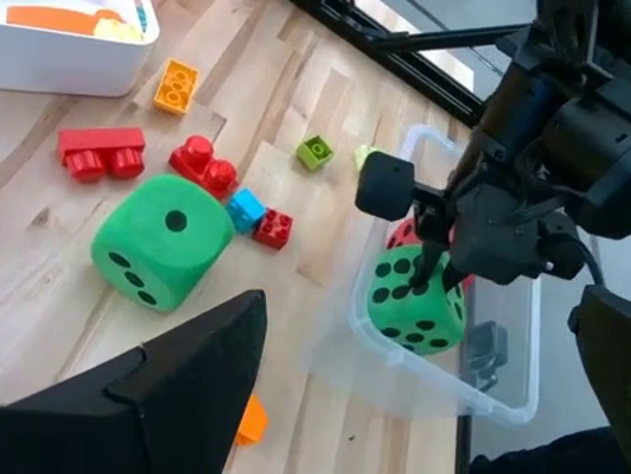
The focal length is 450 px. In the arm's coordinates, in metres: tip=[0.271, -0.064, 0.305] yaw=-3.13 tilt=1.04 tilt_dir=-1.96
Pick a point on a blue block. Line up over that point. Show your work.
Blue block: pixel (245, 209)
Going straight down, the gripper lands at: (153, 446)
Error right in the picture ≈ 0.026 m
Error up in the picture ≈ 0.206 m
Picture right, in the arm's axes = (cos(yaw), sin(yaw)) = (cos(-3.13), sin(-3.13)) = (-1.000, -0.012)
Picture up, in the arm's axes = (-sin(yaw), cos(yaw)) = (0.012, -1.000)
Move = error right × picture right + error up × picture up = 0.026 × (-1.000, -0.012) + 0.206 × (0.012, -1.000) = (-0.024, -0.206) m
Target = tip + move = (0.271, -0.064) + (-0.024, -0.206) = (0.247, -0.270) m
Length of the move = √((-0.024)² + (-0.206)²) = 0.207 m
Lined up before moving (within 0.02 m)? 0.207 ≥ 0.02, so no
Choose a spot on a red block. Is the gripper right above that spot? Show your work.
Red block: pixel (209, 172)
Going straight down, the gripper lands at: (153, 446)
Error right in the picture ≈ -0.013 m (measured parallel to the ground, though from here the point appears right of the landing spot)
Error up in the picture ≈ 0.236 m
Picture right, in the arm's axes = (cos(yaw), sin(yaw)) = (cos(-3.13), sin(-3.13)) = (-1.000, -0.012)
Picture up, in the arm's axes = (-sin(yaw), cos(yaw)) = (0.012, -1.000)
Move = error right × picture right + error up × picture up = -0.013 × (-1.000, -0.012) + 0.236 × (0.012, -1.000) = (0.016, -0.236) m
Target = tip + move = (0.271, -0.064) + (0.016, -0.236) = (0.287, -0.300) m
Length of the move = √(0.016² + (-0.236)²) = 0.237 m
Lined up (within 0.02 m)? 0.237 ≥ 0.02, so no
